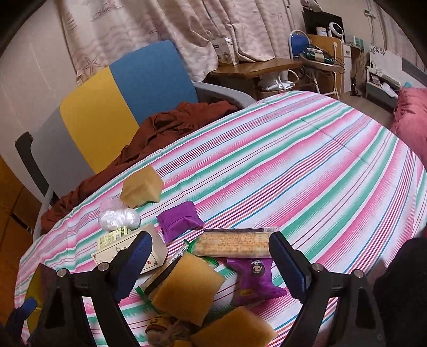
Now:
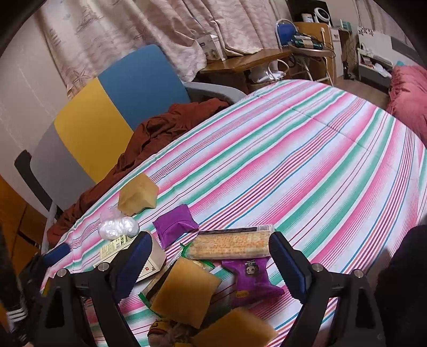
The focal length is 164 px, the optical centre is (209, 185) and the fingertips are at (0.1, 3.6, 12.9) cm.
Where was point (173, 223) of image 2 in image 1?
[178, 219]
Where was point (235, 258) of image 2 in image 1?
[241, 257]
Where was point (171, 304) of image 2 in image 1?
[172, 302]
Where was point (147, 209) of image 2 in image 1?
[150, 202]
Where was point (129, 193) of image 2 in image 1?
[134, 184]
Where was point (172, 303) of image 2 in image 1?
[173, 301]
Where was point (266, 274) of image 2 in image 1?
[270, 274]
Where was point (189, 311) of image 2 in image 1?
[190, 309]
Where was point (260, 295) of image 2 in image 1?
[263, 294]
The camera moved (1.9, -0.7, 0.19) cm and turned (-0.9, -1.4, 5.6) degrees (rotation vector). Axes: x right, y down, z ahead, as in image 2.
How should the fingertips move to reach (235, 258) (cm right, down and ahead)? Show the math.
In image 1: (241, 257)
Lens distortion: too large to triangulate
Estimated depth ≈ 16.5 cm
Right of the camera ≈ 2.8 cm
Down from the camera ≈ 7.9 cm
From the fingertips = (right, down, depth) − fingertips = (2.8, 7.9, 16.5) − (0.1, 3.6, 12.9) = (2.7, 4.3, 3.6) cm
Would the fingertips close on that exact spot? no
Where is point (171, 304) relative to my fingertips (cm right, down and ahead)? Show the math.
In image 1: (172, 302)
Lens distortion: too large to triangulate
Estimated depth ≈ 13.7 cm
Right of the camera ≈ -4.1 cm
Down from the camera ≈ 12.6 cm
From the fingertips = (right, down, depth) − fingertips = (-4.1, 12.6, 13.7) − (0.1, 3.6, 12.9) = (-4.2, 9.0, 0.8) cm
Would the fingertips close on that exact spot? no
